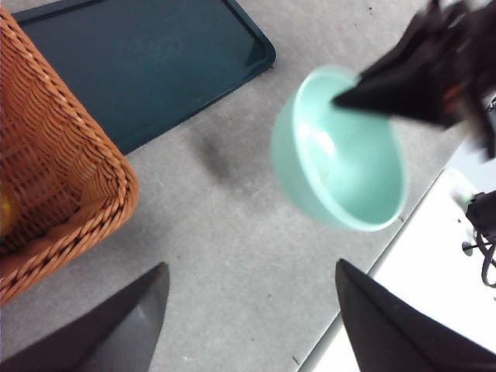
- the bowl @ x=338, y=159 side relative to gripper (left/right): Right
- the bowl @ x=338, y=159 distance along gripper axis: 8.5 in
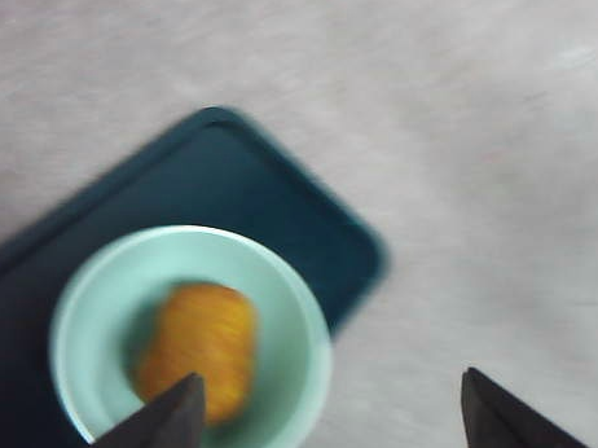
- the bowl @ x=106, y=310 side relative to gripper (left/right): Left
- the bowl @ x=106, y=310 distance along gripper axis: 6.6 in
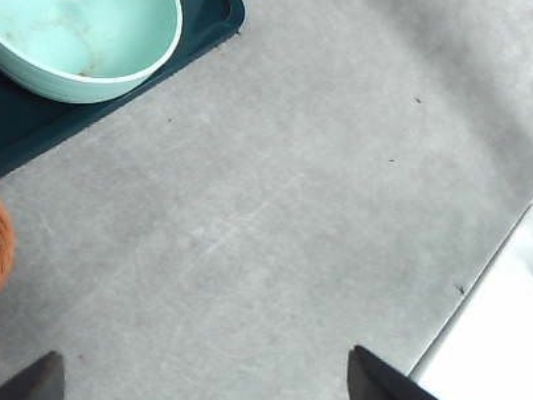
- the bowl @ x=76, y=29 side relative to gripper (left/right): Left
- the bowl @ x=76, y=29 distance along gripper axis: 11.8 in
